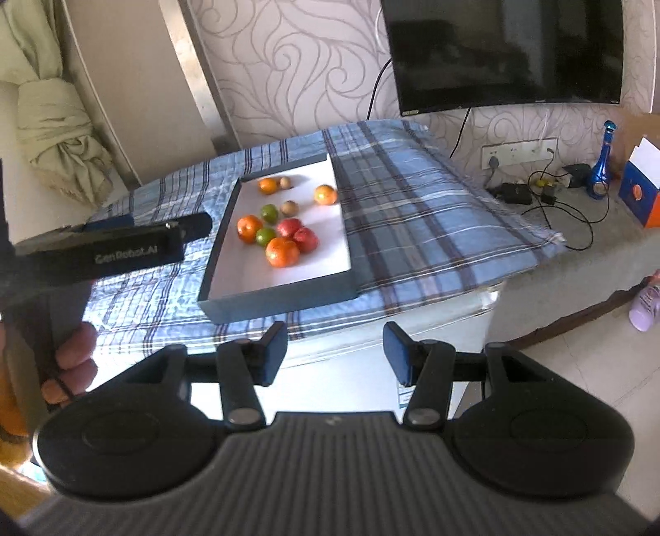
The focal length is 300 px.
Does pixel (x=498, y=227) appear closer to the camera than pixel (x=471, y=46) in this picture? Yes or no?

Yes.

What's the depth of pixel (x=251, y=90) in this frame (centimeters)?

71.8 centimeters.

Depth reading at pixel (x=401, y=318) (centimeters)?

32.3 centimeters.

